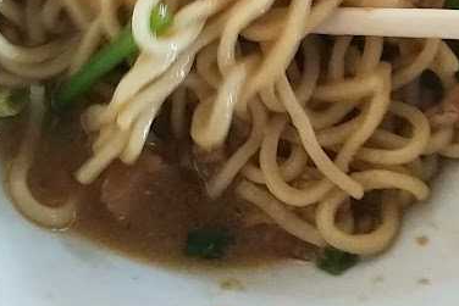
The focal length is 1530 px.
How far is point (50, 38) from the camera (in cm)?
32.3
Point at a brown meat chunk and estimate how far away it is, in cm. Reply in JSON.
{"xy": [132, 184], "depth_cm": 31.3}
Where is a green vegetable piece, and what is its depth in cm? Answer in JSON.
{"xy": [108, 60], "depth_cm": 30.7}
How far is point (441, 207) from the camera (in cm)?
30.4
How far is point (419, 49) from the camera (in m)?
0.314
